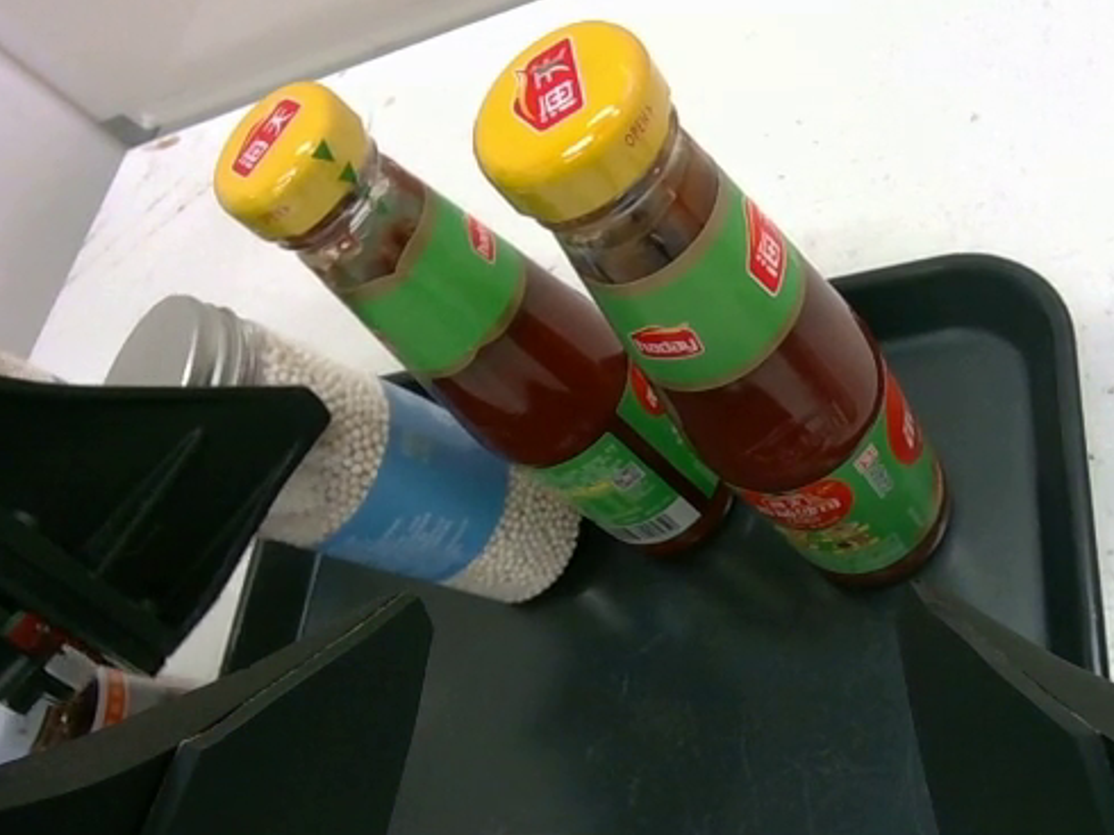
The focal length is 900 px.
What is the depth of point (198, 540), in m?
0.214
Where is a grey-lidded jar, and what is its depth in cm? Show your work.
Location: (396, 492)
Opposite edges: (303, 546), (378, 378)
Size in pixels = sqrt((378 - 303)**2 + (546 - 378)**2) = 184 px
True size ~ 5.5 cm
Distance from the camera = focal length * true size / size in pixels = 900 * 5.5 / 184 = 26.9 cm
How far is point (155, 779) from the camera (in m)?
0.076
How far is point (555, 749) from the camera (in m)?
0.317
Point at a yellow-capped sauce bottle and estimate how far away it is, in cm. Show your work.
Location: (785, 394)
Opposite edges: (641, 370), (796, 251)
Size in pixels = sqrt((796 - 641)**2 + (370 - 251)**2) = 195 px
True size ~ 4.0 cm
Distance from the camera = focal length * true size / size in pixels = 900 * 4.0 / 195 = 18.5 cm
